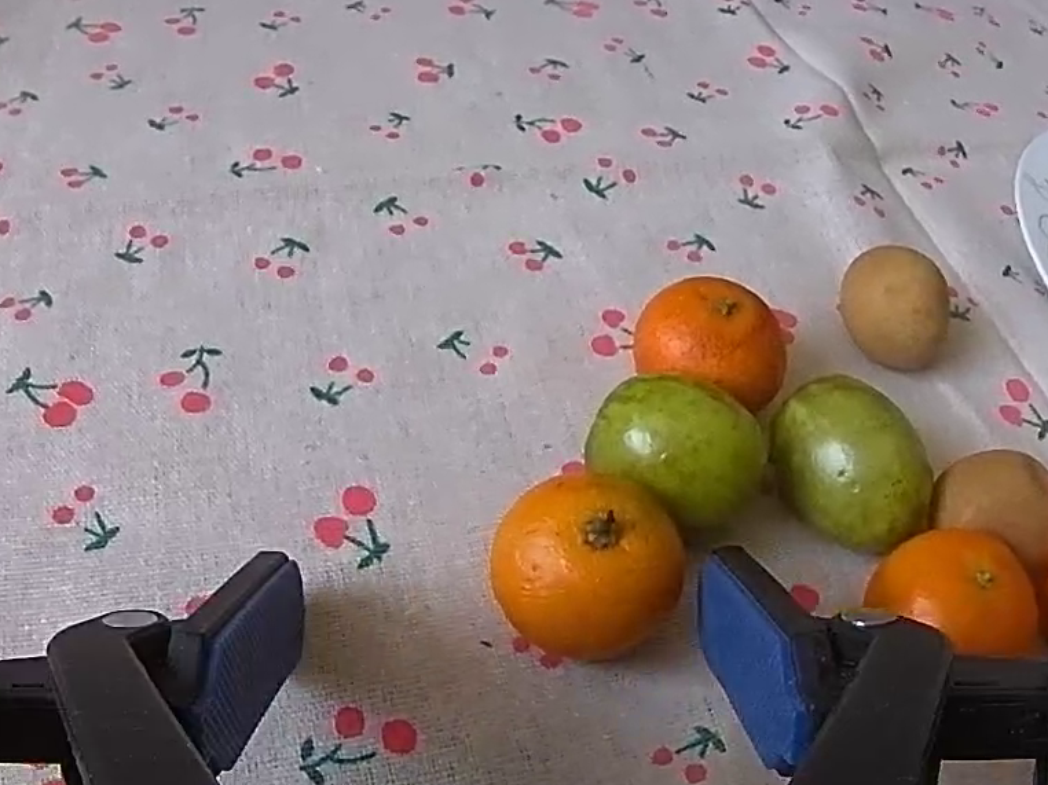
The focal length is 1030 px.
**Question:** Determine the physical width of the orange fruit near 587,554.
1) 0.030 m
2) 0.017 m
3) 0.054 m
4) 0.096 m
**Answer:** 1) 0.030 m

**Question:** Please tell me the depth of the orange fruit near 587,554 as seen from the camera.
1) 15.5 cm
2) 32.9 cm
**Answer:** 1) 15.5 cm

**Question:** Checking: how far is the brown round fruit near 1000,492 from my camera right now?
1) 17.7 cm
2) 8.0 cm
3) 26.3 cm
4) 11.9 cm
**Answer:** 1) 17.7 cm

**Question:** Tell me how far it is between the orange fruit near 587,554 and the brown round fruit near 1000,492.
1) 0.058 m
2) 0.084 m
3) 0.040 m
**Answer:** 2) 0.084 m

